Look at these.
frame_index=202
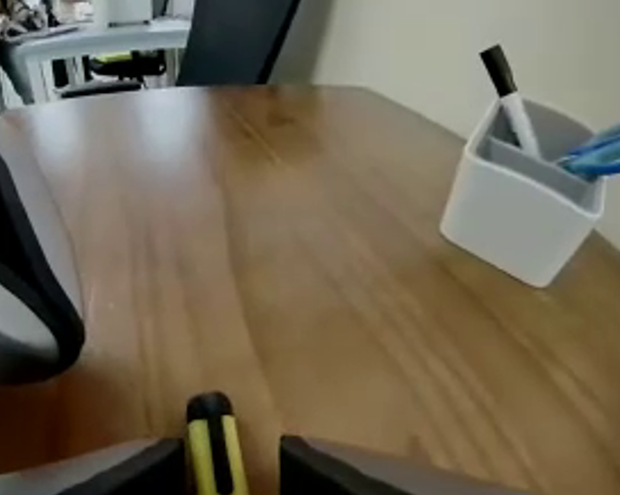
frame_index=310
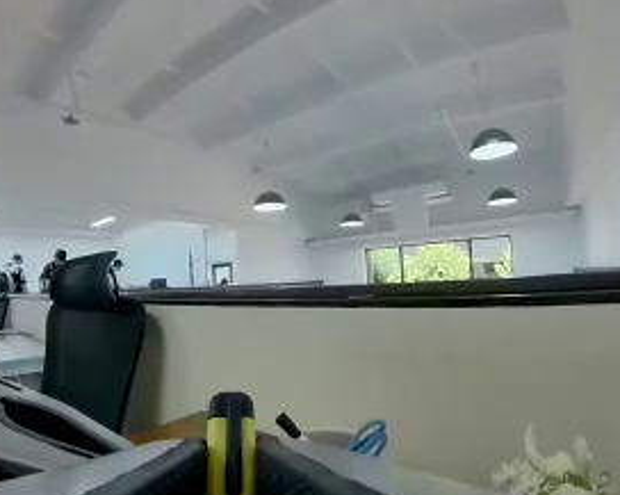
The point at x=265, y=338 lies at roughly 667mm from the camera.
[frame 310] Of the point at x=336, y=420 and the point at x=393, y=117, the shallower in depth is the point at x=336, y=420.
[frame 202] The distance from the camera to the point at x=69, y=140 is 290mm.
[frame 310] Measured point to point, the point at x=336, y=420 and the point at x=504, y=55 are 4615mm apart.
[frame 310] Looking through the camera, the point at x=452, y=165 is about 6025mm away.
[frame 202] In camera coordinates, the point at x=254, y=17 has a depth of 687mm.
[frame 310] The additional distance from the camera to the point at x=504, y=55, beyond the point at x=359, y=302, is 3101mm.
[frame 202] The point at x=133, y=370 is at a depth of 120mm.
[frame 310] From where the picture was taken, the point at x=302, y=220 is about 6280mm away.
